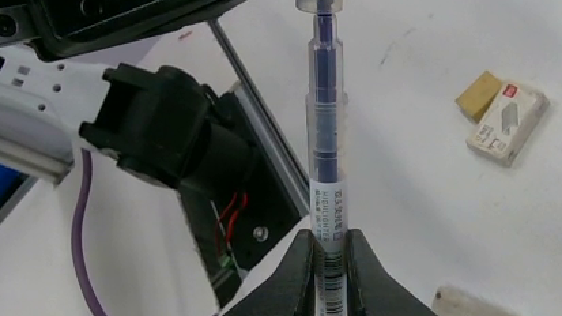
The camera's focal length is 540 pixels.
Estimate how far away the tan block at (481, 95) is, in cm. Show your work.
Physical size ≈ 3.4 cm
Edges: (463, 114), (498, 79)
Size in pixels = √((498 − 463)² + (114 − 79)²) = 49 px
Distance from the camera = focal length × physical size ÷ size in pixels = 540 × 3.4 ÷ 49 = 37.5 cm
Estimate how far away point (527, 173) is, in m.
0.353
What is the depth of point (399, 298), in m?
0.095
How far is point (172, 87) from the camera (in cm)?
40.9
